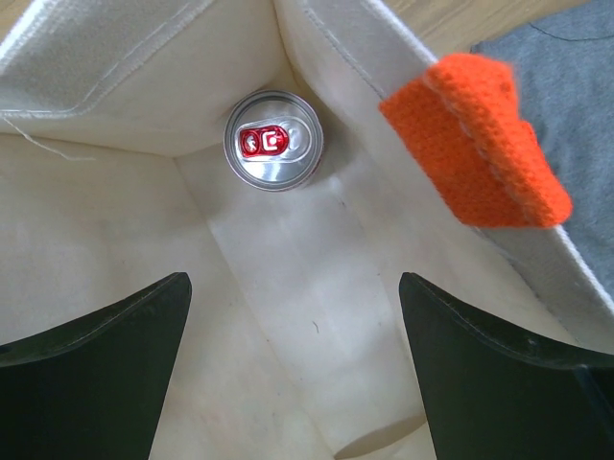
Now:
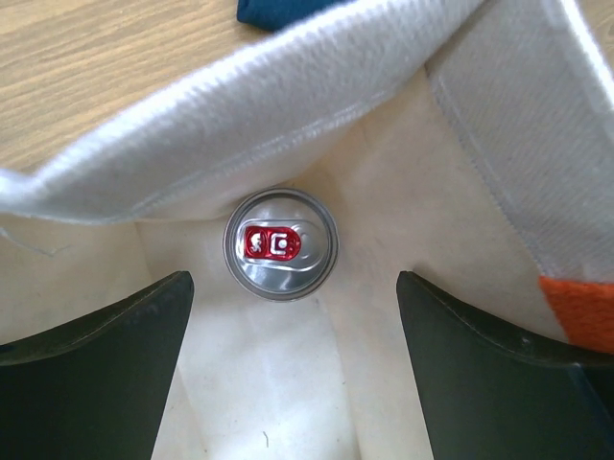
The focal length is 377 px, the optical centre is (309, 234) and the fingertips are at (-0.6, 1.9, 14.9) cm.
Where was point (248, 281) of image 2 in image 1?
[253, 178]
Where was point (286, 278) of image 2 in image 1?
[283, 169]
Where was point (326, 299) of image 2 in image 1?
[350, 199]
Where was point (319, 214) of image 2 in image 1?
[300, 108]
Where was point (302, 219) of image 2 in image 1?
[285, 116]
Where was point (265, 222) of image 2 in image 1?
[254, 124]
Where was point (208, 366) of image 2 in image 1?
[255, 270]
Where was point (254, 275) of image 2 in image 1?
[257, 171]
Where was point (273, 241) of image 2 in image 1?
[265, 140]
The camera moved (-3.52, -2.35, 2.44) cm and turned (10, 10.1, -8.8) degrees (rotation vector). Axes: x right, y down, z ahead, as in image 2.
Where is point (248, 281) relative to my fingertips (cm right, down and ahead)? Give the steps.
Match in image 1: (253, 178)
Lens distortion: small
Corrected for the turn = (253, 178) rotated by (-10, -10.1, 8.8) degrees = (188, 230)
Parallax in x = 188 - 248 = -60 px
Pixels from centre = 188 - 309 = -121 px
Depth = (focal length * move right - pixels from centre * move ahead) / parallax = (377 * (-3.52) - (-121) * 2.44) / (-60) = (-1327.04 - (-295.24)) / (-60) = -1031.8 / (-60) = 17.2 cm
Right of the camera = (x - centre x) * depth / focal length = (248 - 309) * 17.2 / 377 = -2.8 cm
Down from the camera = (y - centre y) * depth / focal length = (281 - 234) * 17.2 / 377 = 2.1 cm
Offset = (right, down, depth) - fingertips = (-2.8, 2.1, 17.2) - (-0.6, 1.9, 14.9) = (-2.2, 0.2, 2.3) cm
If I closed now, would that point be between the fingertips? no
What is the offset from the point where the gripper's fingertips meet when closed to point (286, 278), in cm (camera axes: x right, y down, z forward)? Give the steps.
Match in image 1: (283, 169)
Lens distortion: small
Corrected for the turn = (283, 169) rotated by (-10, -10.1, 8.8) degrees = (221, 226)
Parallax in x = 221 - 286 = -65 px
Pixels from centre = 221 - 309 = -88 px
Depth = (focal length * move right - pixels from centre * move ahead) / parallax = (377 * (-3.52) - (-88) * 2.44) / (-65) = (-1327.04 - (-214.72)) / (-65) = -1112.32 / (-65) = 17.1 cm
Right of the camera = (x - centre x) * depth / focal length = (286 - 309) * 17.1 / 377 = -1.0 cm
Down from the camera = (y - centre y) * depth / focal length = (278 - 234) * 17.1 / 377 = 2.0 cm
Offset = (right, down, depth) - fingertips = (-1.0, 2.0, 17.1) - (-0.6, 1.9, 14.9) = (-0.4, 0.1, 2.2) cm
If I closed now, would that point be between the fingertips? no
